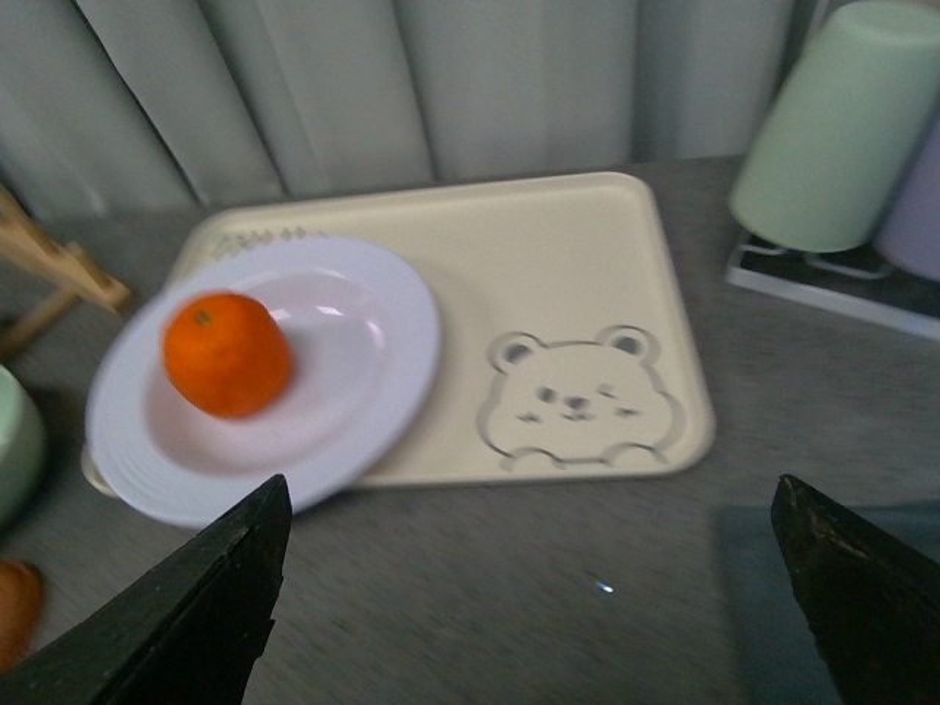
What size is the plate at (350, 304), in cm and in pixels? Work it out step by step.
Actual span ≈ 22.1 cm
Opposite edges: (101, 475), (428, 290)
Span in pixels = √((428 - 101)² + (475 - 290)²) = 376 px
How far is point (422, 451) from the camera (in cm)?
34.5
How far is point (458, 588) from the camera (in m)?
0.296
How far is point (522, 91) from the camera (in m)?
0.455
